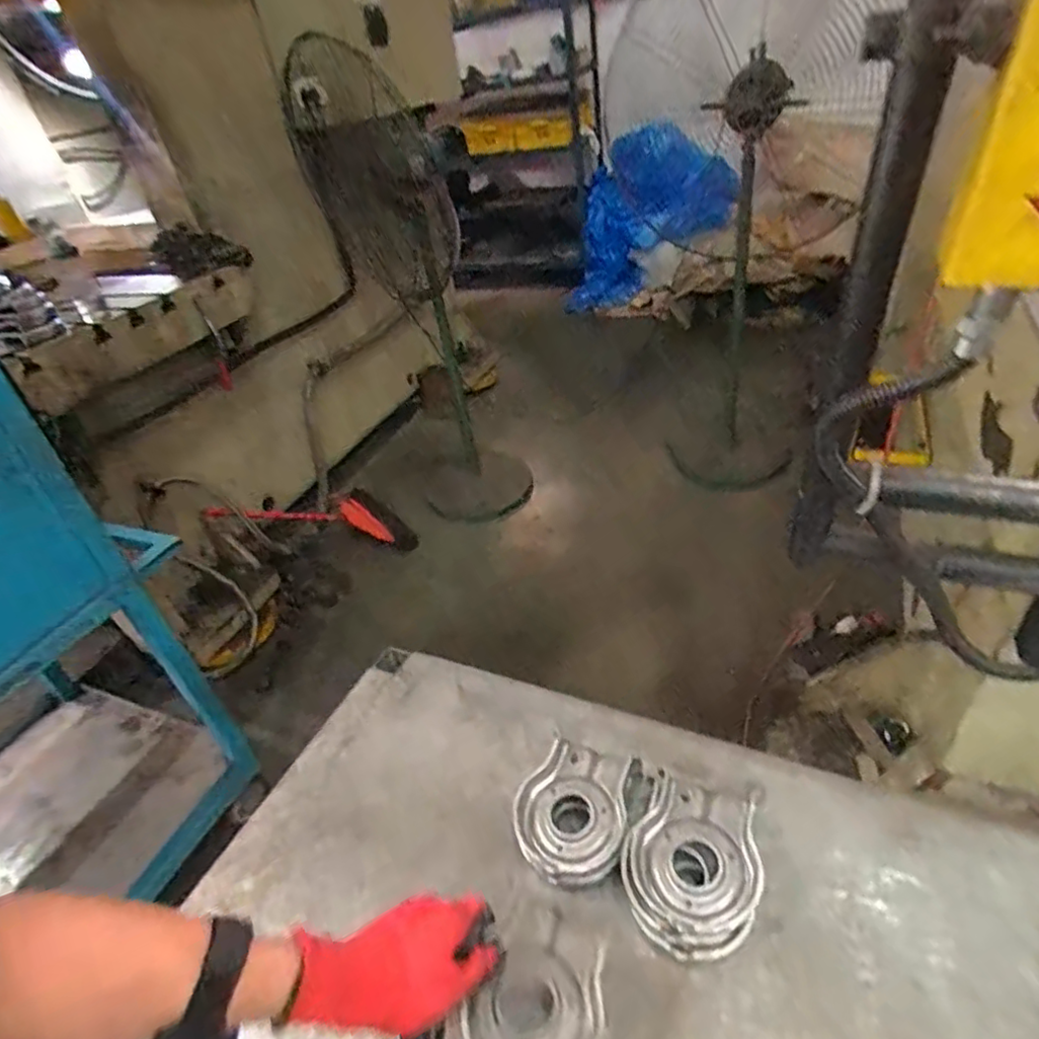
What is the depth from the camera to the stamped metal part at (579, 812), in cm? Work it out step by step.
Opposite edges: (568, 739), (568, 889)
Physical size across the view: about 14.4 cm
Apparent size = 889 - 739 = 150 px
Focal length: about 620 px
Depth = focal length * physical size / apparent size = 620 * 14.4 / 150 = 59.5 cm
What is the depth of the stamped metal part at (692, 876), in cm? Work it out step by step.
Opposite edges: (684, 778), (684, 962)
Physical size across the view: about 16.3 cm
Apparent size = 962 - 778 = 184 px
Depth = focal length * physical size / apparent size = 620 * 16.3 / 184 = 54.9 cm
